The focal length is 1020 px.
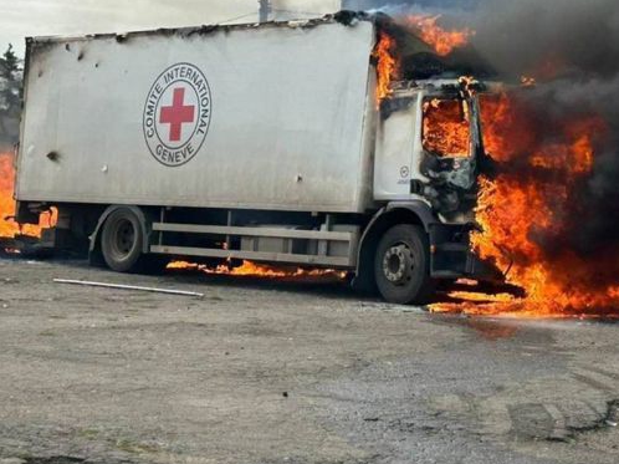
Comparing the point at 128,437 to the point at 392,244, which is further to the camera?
the point at 392,244

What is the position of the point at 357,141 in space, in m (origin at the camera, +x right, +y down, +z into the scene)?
(0.64, -1.21, 13.69)

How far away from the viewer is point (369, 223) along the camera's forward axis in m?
13.6

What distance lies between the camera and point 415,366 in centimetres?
836

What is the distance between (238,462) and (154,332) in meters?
4.56

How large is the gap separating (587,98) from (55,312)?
6707 millimetres

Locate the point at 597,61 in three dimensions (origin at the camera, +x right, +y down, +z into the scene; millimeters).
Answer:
(3601, -2140, 13055)

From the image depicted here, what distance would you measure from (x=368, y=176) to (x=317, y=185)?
810 mm

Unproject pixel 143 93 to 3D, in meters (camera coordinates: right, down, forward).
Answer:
(-2.67, -2.22, 16.29)

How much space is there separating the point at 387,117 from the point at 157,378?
690 centimetres

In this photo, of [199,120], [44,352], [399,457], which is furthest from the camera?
[199,120]

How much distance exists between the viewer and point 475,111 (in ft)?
41.7

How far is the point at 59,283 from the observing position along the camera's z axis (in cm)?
1459

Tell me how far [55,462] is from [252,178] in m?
9.95

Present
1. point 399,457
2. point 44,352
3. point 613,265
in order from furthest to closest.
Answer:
point 613,265 > point 44,352 > point 399,457

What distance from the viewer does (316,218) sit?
46.8ft

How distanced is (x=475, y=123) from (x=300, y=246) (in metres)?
3.09

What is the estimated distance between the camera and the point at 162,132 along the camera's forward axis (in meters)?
15.9

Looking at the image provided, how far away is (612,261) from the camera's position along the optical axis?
12979 millimetres

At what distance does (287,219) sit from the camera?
14622 mm

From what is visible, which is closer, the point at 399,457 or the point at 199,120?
the point at 399,457

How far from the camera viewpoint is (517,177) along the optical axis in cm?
1265
